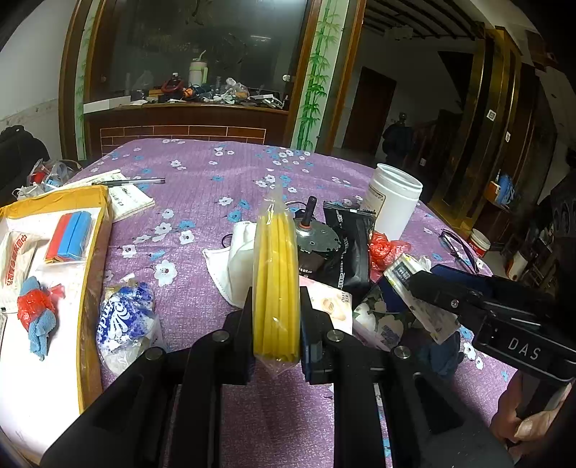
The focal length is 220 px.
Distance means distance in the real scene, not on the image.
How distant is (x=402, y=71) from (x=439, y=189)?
11.473 ft

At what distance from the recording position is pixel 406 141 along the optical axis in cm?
257.6

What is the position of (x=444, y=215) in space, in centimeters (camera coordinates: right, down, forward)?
(169.8, -21.0, 177.3)

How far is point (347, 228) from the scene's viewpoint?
9.75 inches

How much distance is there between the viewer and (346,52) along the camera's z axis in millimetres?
880

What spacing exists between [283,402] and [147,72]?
1547 millimetres

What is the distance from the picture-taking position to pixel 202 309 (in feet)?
0.593

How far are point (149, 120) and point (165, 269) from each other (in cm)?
109.5

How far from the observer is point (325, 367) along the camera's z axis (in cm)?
6.9

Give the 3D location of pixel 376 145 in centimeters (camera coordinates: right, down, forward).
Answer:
(220.1, -198.0, 423.5)

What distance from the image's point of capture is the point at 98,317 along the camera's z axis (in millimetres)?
126

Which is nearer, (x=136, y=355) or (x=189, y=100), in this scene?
(x=136, y=355)

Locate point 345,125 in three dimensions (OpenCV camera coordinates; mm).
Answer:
(1410, -2248, 3990)

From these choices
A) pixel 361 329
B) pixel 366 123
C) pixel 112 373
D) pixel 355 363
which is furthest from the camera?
pixel 366 123

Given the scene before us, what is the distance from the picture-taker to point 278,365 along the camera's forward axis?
0.078 metres

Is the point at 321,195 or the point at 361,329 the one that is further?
the point at 321,195

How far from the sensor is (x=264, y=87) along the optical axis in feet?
3.469

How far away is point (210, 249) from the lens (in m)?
0.239

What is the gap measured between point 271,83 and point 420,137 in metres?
2.747

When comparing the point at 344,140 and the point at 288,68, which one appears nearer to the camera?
the point at 288,68

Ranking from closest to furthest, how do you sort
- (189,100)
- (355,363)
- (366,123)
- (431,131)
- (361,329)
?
(355,363) → (361,329) → (189,100) → (431,131) → (366,123)

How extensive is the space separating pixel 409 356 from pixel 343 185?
1.567ft

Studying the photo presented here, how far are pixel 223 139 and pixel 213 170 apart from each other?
74.8cm
